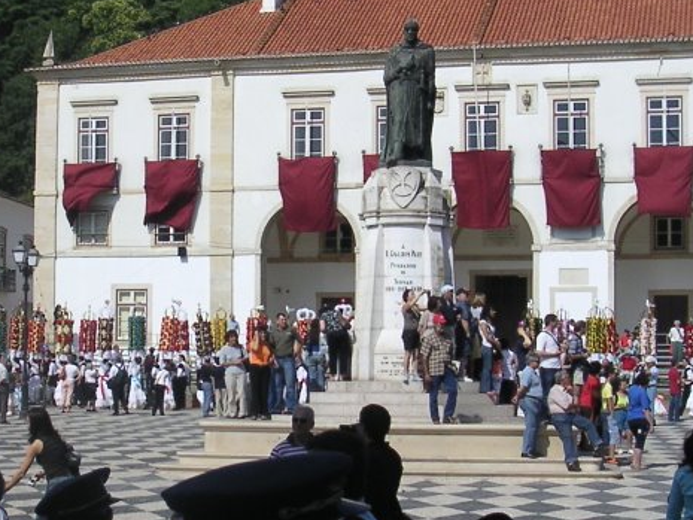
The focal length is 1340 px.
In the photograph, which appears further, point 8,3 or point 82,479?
point 8,3

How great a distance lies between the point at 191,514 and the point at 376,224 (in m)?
16.8

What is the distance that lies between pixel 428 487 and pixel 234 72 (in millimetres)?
29886

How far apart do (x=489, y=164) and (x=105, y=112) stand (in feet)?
42.5

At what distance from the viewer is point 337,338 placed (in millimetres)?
25065

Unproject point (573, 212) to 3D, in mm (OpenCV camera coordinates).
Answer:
(6772, -1429, 40880)

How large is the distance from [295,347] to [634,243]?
22.2m

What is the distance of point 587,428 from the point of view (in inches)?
720

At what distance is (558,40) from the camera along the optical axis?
137 feet

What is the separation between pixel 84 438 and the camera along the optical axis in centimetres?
2405

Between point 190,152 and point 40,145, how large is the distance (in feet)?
16.8

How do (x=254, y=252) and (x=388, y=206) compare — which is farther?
(x=254, y=252)

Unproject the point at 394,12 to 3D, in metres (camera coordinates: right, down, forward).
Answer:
(1.59, -8.33, 45.43)

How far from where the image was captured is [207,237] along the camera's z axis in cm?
4310

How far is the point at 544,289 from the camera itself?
4120cm

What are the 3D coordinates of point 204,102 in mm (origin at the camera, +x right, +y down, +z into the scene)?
(-4626, -5165, 43605)

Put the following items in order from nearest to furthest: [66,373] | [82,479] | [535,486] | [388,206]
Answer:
[82,479] → [535,486] → [388,206] → [66,373]

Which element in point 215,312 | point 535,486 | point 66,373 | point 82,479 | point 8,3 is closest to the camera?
point 82,479

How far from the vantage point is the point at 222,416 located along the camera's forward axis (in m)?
23.9

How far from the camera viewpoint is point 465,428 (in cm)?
1691

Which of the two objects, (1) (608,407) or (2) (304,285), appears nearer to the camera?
(1) (608,407)

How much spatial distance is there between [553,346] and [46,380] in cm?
1911

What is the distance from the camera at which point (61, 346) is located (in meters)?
41.4
